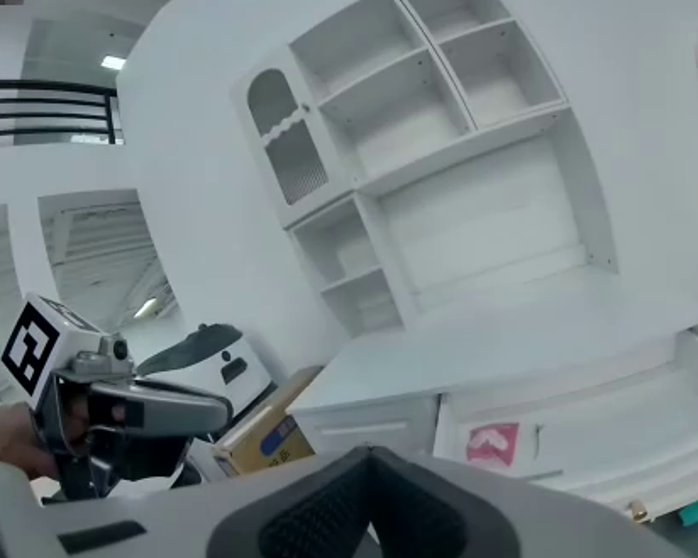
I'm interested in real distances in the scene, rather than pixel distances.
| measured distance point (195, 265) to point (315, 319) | 0.96 m |
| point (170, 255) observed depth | 1.71 m |
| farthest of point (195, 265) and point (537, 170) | point (195, 265) |
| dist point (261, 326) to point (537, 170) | 1.52 m |
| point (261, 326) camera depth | 1.45 m |
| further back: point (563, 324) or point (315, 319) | point (315, 319) |
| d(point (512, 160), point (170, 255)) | 2.11 m |
